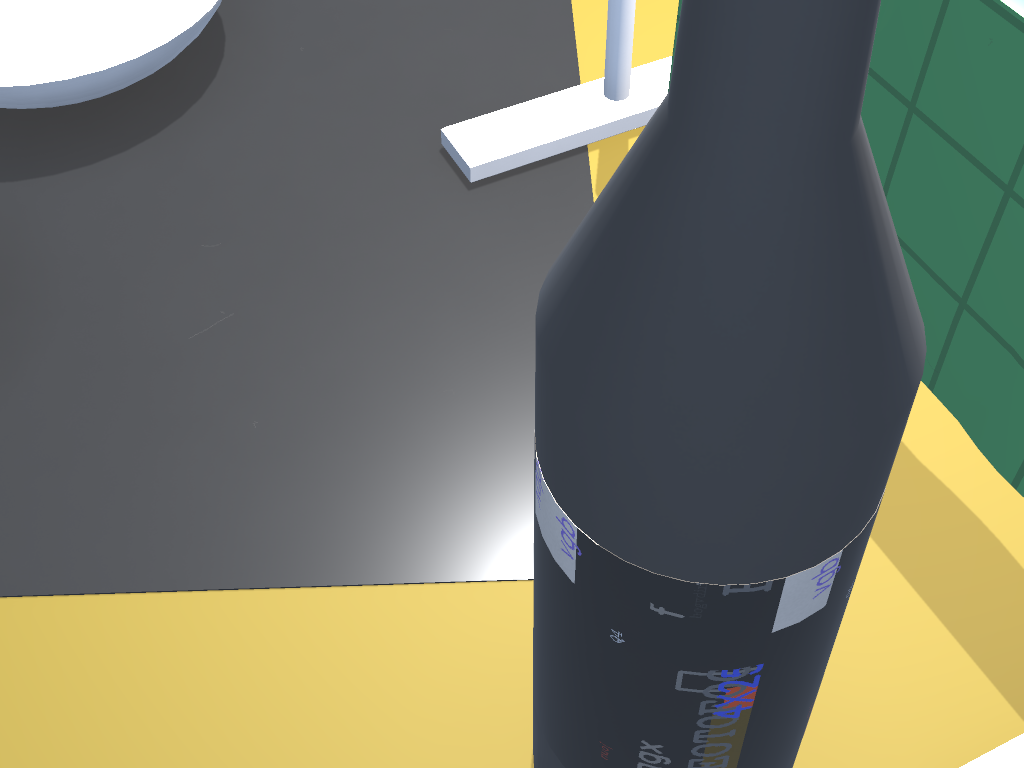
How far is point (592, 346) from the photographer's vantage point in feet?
0.795

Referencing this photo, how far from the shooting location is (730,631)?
27.7 centimetres

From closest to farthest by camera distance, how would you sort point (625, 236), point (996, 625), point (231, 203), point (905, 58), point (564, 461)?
point (625, 236)
point (564, 461)
point (905, 58)
point (996, 625)
point (231, 203)

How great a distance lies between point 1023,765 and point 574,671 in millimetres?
155

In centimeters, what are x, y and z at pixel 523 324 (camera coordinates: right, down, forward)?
(0.4, -2.3, 52.0)

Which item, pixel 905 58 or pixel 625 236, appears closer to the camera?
pixel 625 236

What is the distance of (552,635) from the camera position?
0.317 meters

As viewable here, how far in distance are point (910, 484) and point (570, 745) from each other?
0.606 ft

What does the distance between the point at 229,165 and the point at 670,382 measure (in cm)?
39.6

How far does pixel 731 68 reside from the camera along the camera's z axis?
203mm

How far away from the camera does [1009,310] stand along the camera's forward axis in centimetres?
38.6

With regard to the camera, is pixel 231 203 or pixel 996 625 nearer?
pixel 996 625

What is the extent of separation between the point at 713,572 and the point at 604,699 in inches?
2.60

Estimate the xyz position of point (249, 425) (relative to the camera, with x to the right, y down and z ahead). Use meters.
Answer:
(-0.096, 0.015, 0.487)

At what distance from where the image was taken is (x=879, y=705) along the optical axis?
411mm

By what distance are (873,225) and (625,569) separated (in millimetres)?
86

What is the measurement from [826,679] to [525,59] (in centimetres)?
34.3

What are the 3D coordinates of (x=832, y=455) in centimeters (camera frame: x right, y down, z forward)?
(5.7, 1.3, 23.9)

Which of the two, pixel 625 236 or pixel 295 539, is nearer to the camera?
pixel 625 236

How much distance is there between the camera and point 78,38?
645mm

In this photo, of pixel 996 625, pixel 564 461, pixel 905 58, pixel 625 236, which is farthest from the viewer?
pixel 996 625

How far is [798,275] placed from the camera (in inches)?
8.73

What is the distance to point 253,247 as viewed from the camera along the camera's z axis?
55.1 centimetres
